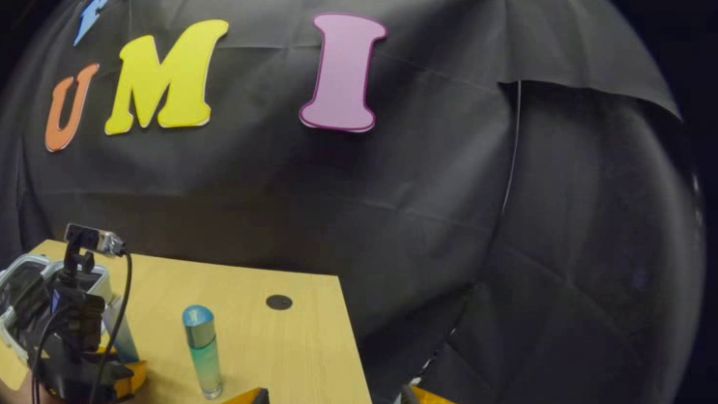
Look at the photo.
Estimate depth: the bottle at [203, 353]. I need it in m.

0.302

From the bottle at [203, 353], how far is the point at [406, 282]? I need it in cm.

63.7

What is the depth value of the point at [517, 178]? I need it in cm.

79.0

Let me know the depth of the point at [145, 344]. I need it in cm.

39.8

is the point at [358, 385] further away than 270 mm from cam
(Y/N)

Y

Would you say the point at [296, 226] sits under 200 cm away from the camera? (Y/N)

Y

